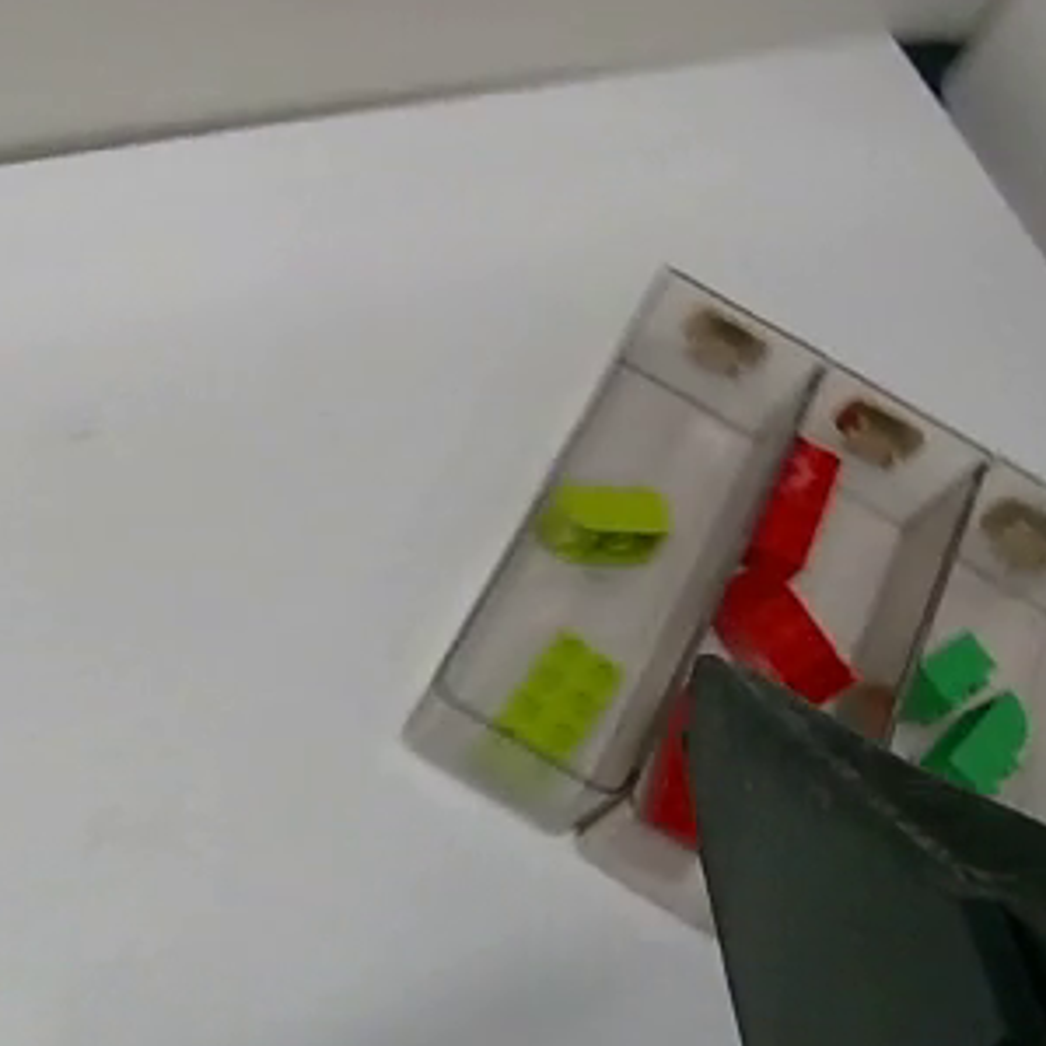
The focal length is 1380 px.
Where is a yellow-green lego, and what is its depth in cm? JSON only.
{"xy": [564, 690], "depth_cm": 53.7}
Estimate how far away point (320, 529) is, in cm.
56.7
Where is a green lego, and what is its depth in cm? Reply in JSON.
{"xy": [589, 523], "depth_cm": 56.0}
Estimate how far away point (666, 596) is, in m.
0.586
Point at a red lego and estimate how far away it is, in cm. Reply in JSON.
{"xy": [792, 512], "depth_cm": 59.0}
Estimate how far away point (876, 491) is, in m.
0.624
